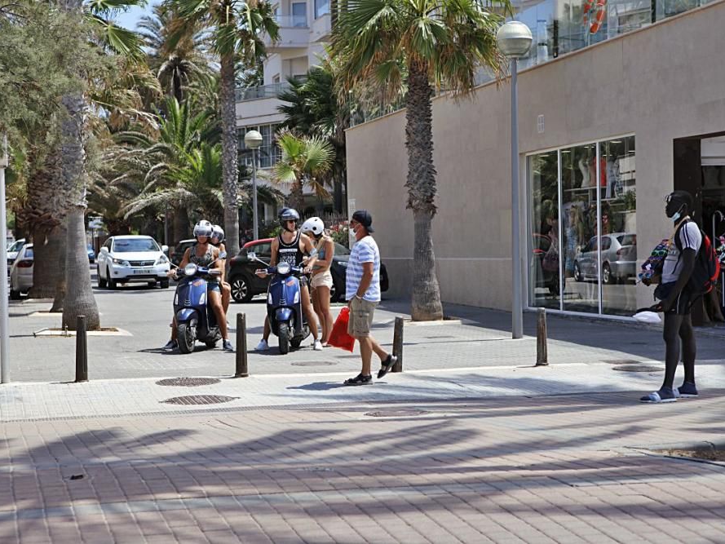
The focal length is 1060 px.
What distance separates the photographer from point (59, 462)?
738 centimetres

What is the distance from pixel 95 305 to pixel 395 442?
1176 cm

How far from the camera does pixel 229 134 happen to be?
33.0 m

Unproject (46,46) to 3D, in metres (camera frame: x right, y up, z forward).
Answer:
(-3.80, 2.72, 12.81)

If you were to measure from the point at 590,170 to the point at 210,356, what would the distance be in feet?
28.6

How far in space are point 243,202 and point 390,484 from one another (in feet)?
137

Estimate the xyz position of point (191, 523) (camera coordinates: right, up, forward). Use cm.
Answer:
(-89, -131, 556)

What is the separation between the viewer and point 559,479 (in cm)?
654

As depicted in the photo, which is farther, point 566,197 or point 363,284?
point 566,197

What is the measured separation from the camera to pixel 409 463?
7214 mm

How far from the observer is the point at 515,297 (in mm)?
16322

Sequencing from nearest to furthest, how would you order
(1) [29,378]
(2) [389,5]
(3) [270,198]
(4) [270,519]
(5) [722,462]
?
1. (4) [270,519]
2. (5) [722,462]
3. (1) [29,378]
4. (2) [389,5]
5. (3) [270,198]

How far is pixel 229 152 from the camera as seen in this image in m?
33.2

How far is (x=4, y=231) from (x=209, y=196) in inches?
1292

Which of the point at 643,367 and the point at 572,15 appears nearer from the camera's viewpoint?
the point at 643,367

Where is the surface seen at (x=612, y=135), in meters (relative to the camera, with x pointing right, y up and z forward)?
(4.40, 2.40, 18.75)

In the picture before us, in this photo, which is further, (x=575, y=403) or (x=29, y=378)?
(x=29, y=378)

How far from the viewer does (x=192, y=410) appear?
33.1 ft

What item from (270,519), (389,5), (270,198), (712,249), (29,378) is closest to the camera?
(270,519)

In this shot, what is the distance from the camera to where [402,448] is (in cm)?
780

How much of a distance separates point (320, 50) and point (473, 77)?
36.7m

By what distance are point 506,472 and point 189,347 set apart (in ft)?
28.6

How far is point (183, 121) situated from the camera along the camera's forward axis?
49.2m
